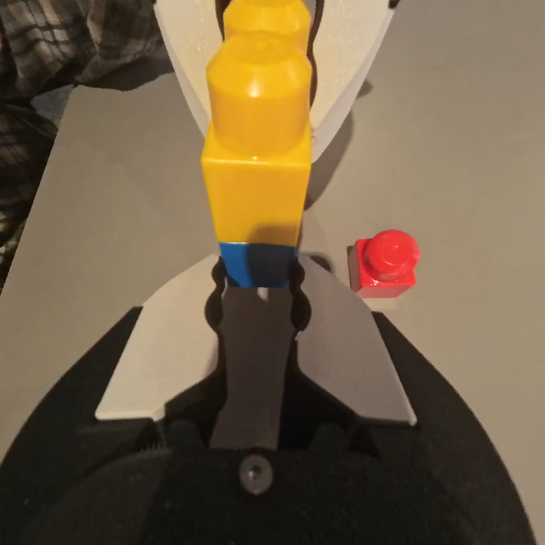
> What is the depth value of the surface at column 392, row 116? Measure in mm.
249 mm
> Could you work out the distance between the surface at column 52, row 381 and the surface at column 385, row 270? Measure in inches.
10.3 in
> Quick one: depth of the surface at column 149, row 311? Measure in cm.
8.9 cm
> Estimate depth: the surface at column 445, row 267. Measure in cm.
21.0 cm
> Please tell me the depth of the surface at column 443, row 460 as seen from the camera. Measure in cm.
5.6 cm
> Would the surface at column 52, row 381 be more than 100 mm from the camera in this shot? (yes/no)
yes
